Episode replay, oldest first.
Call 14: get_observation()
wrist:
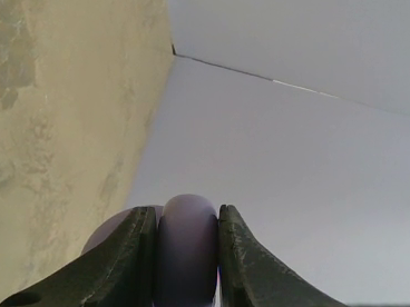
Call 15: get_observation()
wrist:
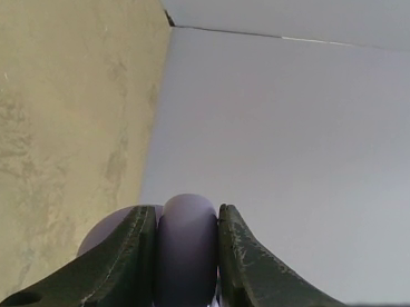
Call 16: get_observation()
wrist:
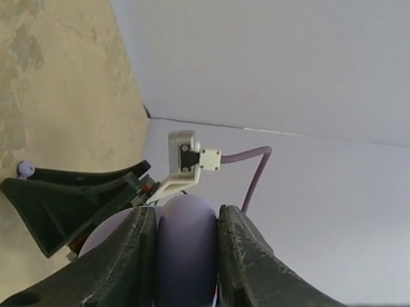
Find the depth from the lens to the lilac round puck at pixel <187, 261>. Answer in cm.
12.9 centimeters
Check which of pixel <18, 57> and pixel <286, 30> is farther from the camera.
Pixel <286, 30>
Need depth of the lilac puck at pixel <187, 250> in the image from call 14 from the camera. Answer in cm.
12.9 centimeters
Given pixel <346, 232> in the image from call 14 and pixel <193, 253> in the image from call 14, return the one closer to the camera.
Pixel <193, 253> in the image from call 14
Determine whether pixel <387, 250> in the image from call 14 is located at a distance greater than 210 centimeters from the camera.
No
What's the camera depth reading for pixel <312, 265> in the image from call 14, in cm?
80.9 centimeters
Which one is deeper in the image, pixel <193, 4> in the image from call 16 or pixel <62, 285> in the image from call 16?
Pixel <193, 4> in the image from call 16
